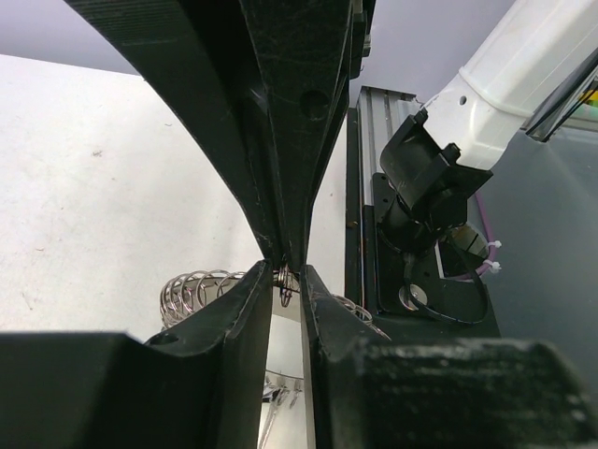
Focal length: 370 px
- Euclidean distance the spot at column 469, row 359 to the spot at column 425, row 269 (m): 0.390
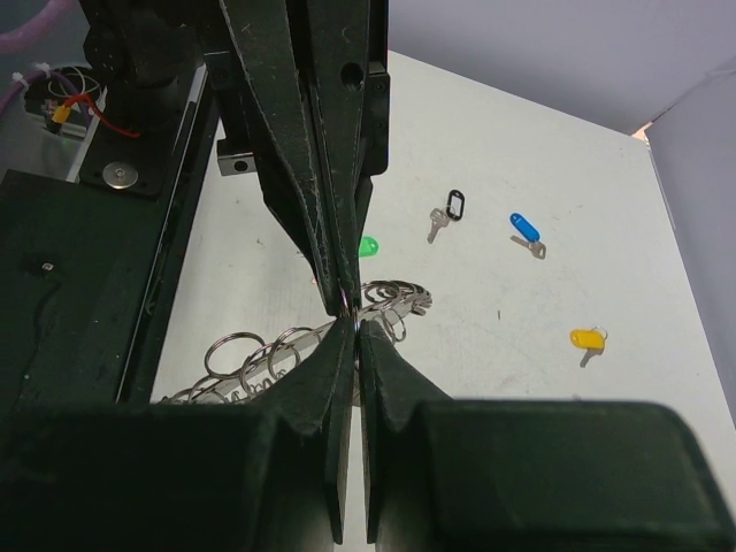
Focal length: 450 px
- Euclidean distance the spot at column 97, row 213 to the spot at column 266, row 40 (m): 0.339
